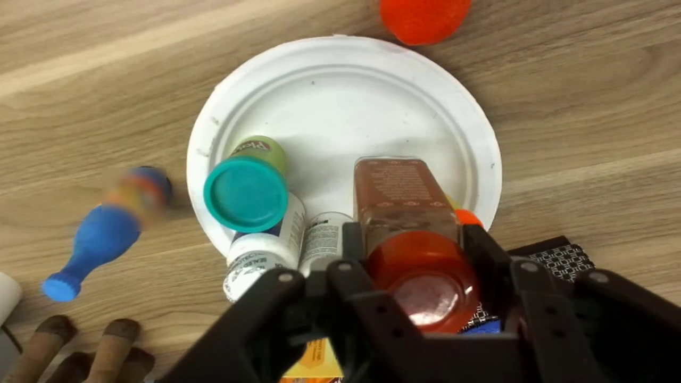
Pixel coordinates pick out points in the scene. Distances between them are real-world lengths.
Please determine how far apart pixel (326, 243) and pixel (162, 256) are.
Approx. 16 centimeters.
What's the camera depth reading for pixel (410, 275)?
Approx. 13 centimeters.
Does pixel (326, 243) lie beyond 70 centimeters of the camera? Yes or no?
No.
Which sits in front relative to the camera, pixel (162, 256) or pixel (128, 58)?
Pixel (128, 58).
